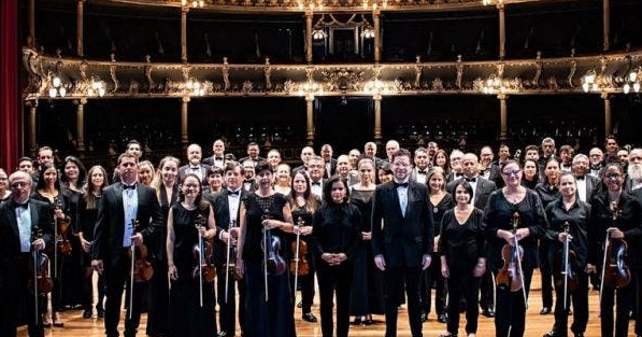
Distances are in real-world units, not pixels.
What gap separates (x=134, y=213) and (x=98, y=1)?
47.1 feet

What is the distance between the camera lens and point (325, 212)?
728 centimetres

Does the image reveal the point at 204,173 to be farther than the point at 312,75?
No

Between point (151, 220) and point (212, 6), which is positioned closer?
point (151, 220)

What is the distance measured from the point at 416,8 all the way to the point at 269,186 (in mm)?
15540

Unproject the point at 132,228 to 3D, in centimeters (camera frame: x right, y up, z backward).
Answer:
(-167, -54, -734)

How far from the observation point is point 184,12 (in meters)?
21.1

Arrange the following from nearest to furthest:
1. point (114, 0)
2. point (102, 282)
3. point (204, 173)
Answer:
1. point (102, 282)
2. point (204, 173)
3. point (114, 0)

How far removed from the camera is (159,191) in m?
8.11

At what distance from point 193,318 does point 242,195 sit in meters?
1.21

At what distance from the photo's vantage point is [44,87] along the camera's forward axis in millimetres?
17414

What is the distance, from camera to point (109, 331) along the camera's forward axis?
7.41 m

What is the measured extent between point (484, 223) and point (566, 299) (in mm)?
1286

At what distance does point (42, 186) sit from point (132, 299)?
191 cm

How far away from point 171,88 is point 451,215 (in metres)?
14.4

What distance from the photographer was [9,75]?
445 inches

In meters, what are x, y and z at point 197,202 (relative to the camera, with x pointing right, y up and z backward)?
(-1.08, -0.30, -7.23)

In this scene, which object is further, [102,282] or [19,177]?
[102,282]

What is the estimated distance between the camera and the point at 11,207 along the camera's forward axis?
22.5 ft

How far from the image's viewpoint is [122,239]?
7.46 metres

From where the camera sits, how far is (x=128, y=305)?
25.6 feet

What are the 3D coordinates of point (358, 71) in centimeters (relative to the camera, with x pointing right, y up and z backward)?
(99, 256, -2179)

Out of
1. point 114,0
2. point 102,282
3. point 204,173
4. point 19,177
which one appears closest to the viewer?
point 19,177
